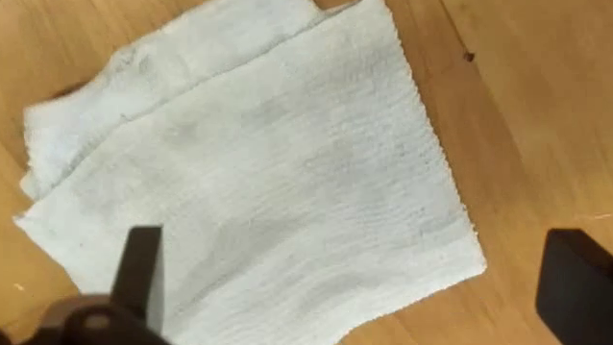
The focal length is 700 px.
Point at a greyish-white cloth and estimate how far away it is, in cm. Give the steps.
Pixel: (245, 135)
Edge pixels: (68, 273), (416, 92)
Span in pixels = √((416 − 68)² + (273 − 92)²) = 392 px
Actual span ≈ 20.9 cm
Distance from the camera = focal length × actual span ÷ span in pixels = 700 × 20.9 ÷ 392 = 37.3 cm
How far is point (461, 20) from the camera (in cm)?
35.2
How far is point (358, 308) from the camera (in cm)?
38.7
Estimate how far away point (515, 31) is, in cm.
35.5
